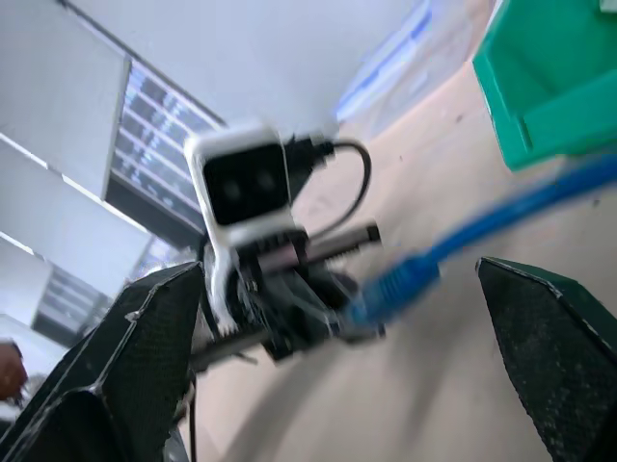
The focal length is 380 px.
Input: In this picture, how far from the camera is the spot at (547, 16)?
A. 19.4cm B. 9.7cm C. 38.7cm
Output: A.
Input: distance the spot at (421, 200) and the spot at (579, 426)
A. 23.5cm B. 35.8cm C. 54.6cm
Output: A.
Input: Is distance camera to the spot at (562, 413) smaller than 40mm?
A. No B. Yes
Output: A.
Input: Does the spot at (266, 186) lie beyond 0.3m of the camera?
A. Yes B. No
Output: B.
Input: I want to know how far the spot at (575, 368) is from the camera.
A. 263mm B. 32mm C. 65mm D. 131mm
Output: C.
